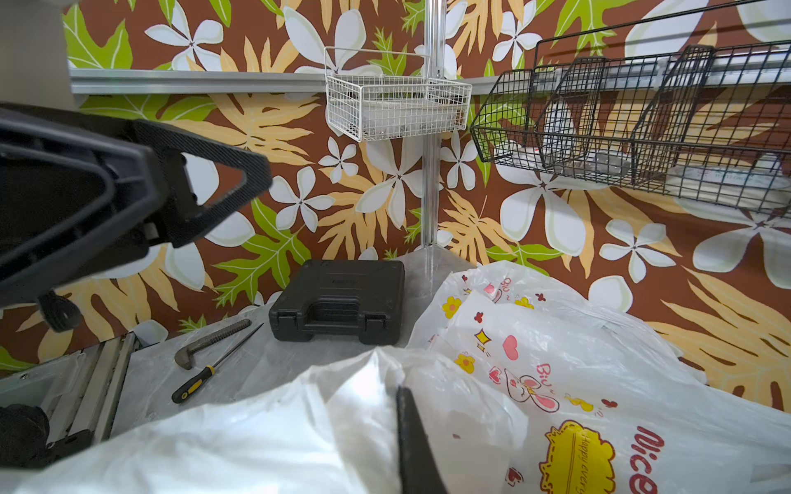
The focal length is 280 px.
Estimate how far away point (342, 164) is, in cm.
65.6
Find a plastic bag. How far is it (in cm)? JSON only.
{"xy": [633, 429], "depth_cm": 31.2}
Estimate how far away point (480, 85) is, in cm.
56.8
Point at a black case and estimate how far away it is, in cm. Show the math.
Location: (342, 297)
Edges: (278, 298), (401, 303)
Size in the image = √((401 - 278)² + (303 - 298)²) = 123 px
True size ≈ 22.8 cm
Distance from the camera = focal length · true size / size in the image = 280 · 22.8 / 123 = 51.9 cm
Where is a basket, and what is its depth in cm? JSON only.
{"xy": [377, 107], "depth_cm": 47.8}
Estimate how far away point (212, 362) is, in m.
0.474
